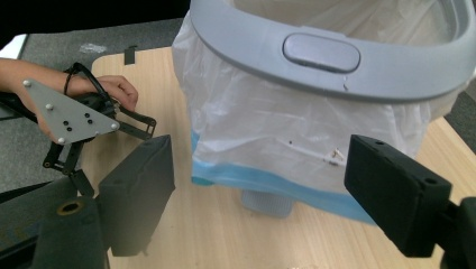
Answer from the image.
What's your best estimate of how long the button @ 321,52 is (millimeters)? 40 mm
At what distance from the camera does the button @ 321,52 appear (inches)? 5.2 in
